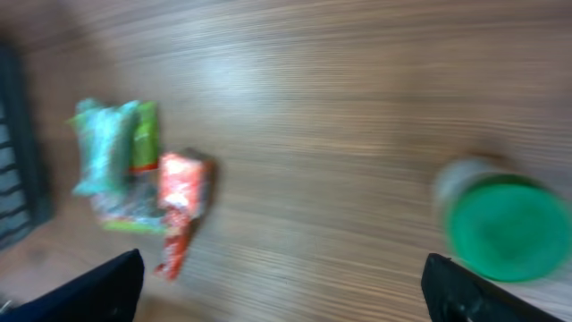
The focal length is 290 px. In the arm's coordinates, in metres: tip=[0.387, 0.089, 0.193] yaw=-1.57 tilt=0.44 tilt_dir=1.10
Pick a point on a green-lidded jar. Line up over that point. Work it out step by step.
Green-lidded jar: pixel (507, 216)
Spot straight below the gripper: (366, 150)
Gap right in the picture ≈ 0.086 m
Gap up in the picture ≈ -0.005 m
Picture right, in the arm's axes = (cos(yaw), sin(yaw)) = (cos(-1.57), sin(-1.57)) = (0.001, -1.000)
Picture up, in the arm's axes = (-sin(yaw), cos(yaw)) = (1.000, 0.001)
Move = gap right × picture right + gap up × picture up = 0.086 × (0.001, -1.000) + (-0.005) × (1.000, 0.001) = (-0.005, -0.086) m
Target = tip + move = (0.387, 0.089) + (-0.005, -0.086) = (0.382, 0.003) m
Distance to move = √((-0.005)² + (-0.086)²) = 0.086 m
Lined up to begin with (within 0.02 m)? 0.086 ≥ 0.02, so no
